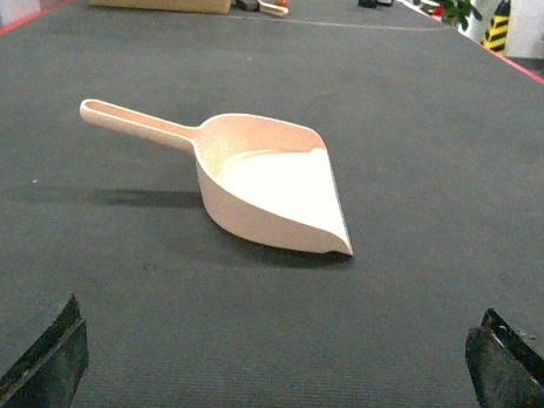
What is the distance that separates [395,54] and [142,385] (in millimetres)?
1110

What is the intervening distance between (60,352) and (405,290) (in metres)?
0.383

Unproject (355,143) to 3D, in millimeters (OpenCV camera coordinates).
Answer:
(126, -92, 709)

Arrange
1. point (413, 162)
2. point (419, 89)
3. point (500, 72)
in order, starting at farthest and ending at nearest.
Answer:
point (500, 72), point (419, 89), point (413, 162)

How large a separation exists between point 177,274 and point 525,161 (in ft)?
1.810

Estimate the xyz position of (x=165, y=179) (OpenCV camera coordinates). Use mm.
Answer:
(-129, -30, 563)

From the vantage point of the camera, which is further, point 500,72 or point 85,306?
point 500,72

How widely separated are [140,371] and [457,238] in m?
0.351

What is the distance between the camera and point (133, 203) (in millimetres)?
514

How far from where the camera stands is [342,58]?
115.7cm

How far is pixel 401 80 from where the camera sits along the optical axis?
101.5cm

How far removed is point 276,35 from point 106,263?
3.488ft

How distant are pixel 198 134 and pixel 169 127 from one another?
0.035 m

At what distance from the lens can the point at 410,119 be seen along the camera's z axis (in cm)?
81.9

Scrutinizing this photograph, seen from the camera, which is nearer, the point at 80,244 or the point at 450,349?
the point at 450,349

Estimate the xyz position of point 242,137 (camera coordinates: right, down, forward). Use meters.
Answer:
(-0.039, -0.087, 0.605)

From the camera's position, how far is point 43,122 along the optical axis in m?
0.686

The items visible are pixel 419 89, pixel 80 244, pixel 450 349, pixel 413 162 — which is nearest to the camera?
pixel 450 349

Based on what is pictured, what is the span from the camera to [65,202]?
504 mm

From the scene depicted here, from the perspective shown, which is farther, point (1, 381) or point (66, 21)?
point (66, 21)

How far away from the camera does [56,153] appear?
60.4 centimetres

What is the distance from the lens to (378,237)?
1.636ft

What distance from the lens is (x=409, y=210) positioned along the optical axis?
55.0 cm
